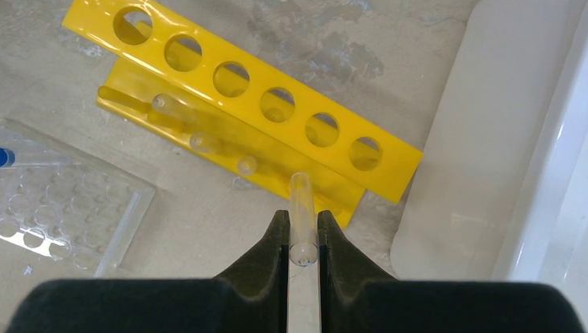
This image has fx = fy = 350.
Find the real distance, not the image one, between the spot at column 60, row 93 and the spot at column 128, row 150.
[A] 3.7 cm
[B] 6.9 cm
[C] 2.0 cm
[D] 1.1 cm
[B] 6.9 cm
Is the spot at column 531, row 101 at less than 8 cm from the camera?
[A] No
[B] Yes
[A] No
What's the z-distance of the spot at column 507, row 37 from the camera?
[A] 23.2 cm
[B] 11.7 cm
[A] 23.2 cm
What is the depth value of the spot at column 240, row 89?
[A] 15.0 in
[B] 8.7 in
[B] 8.7 in
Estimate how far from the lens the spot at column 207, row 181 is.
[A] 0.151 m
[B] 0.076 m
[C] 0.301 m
[C] 0.301 m
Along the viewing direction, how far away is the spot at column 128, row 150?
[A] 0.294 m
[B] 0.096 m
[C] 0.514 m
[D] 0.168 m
[A] 0.294 m
